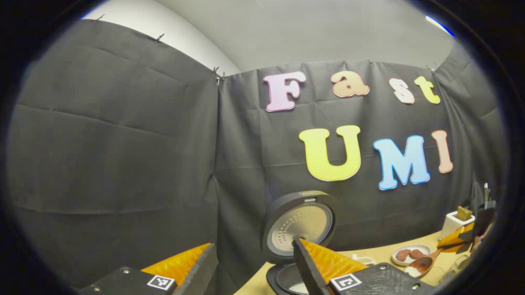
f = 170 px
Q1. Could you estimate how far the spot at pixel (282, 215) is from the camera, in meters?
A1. 0.382 meters

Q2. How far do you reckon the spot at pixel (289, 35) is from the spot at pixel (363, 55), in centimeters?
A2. 125.6 centimeters

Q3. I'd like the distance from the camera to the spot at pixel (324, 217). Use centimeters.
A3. 42.3 centimeters

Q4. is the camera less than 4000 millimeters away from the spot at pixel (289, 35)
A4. yes

